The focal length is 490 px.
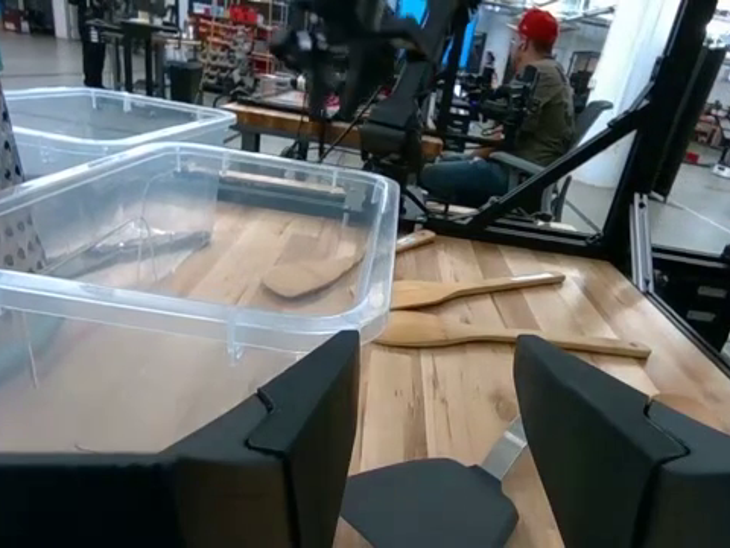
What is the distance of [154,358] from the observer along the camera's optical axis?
20.4 cm

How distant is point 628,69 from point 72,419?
4.37 metres

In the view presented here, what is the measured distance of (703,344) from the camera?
0.58 m

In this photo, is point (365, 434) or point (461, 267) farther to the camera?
point (461, 267)

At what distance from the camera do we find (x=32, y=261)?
0.937 feet

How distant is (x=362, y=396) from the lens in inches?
15.88

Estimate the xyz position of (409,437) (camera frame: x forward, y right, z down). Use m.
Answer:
(0.362, 0.033, 0.121)

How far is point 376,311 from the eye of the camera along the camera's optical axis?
0.20 meters

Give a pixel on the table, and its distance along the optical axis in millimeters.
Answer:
[577, 311], 631 millimeters

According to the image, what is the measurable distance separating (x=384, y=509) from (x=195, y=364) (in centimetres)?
14.1

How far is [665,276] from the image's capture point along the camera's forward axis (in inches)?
34.24

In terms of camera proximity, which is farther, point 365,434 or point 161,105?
point 161,105

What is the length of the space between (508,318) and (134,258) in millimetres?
398

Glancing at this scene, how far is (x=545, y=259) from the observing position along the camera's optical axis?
81.9cm

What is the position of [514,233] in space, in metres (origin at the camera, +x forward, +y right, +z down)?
(0.861, 0.267, -0.072)

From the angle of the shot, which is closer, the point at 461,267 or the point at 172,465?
the point at 172,465

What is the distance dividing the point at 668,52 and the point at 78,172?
78.6 cm

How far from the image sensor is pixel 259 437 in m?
0.06
